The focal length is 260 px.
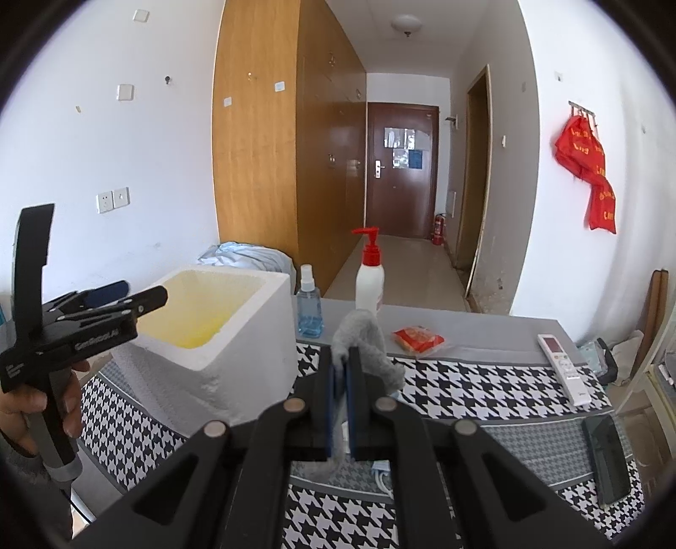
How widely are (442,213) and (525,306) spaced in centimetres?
256.6

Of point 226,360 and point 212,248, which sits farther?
point 212,248

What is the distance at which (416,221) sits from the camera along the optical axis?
3632 mm

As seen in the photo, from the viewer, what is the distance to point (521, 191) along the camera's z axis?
1.099 meters

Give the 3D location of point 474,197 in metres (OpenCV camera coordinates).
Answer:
(1.402, -0.933, 2.290)

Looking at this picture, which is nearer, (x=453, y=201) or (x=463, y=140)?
(x=463, y=140)

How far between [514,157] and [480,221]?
1299 millimetres

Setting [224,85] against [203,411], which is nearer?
[203,411]

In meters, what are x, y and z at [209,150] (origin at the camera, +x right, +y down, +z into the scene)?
(-0.808, -0.860, 1.315)

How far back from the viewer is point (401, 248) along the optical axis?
3.308 m

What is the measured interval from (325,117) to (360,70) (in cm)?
173.2

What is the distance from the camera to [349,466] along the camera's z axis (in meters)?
0.236

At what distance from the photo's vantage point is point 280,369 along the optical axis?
0.978ft

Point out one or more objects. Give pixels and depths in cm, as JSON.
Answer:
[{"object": "foam box", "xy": [237, 359], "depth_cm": 20.1}, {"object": "grey sock", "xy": [363, 338], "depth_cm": 13.3}]

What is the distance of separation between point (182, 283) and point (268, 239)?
1.264m

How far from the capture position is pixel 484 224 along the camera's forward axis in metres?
1.770

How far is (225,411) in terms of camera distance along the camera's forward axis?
185 mm

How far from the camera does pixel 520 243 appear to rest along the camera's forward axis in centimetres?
113.9
